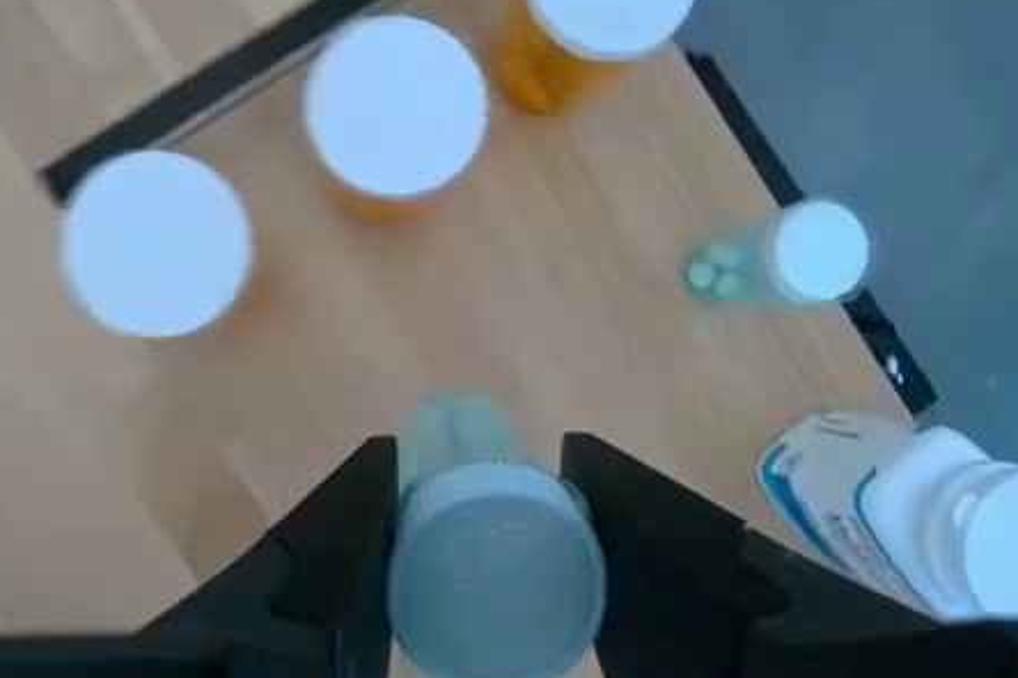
(1) How far is the white cap near (154, 230) from where the picture was taken (meters)?
Solution: The depth is 0.178 m.
(2) Do you know how wide the white cap near (154, 230) is (meters)?
Solution: My estimate is 0.046 m.
(3) How much distance separates the camera from the white bottle (meters)?
Solution: Roughly 0.181 m.
